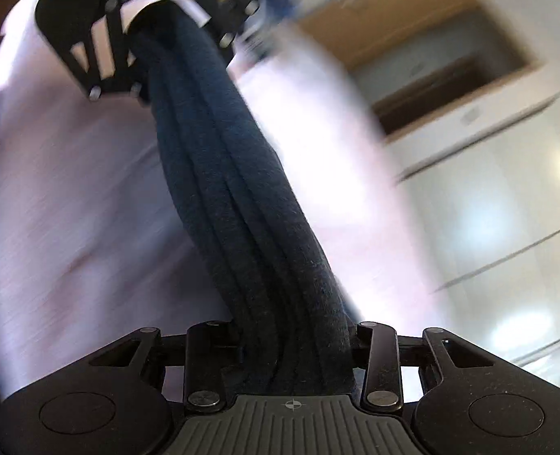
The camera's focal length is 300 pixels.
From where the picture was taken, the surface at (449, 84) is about 2.8 metres away.
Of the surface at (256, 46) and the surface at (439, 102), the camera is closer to the surface at (256, 46).
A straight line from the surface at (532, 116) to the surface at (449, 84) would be 1.3 metres long.
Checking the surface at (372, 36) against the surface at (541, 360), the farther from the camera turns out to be the surface at (372, 36).
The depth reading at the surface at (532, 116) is 1.7 metres.
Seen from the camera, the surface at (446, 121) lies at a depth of 2.1 metres.
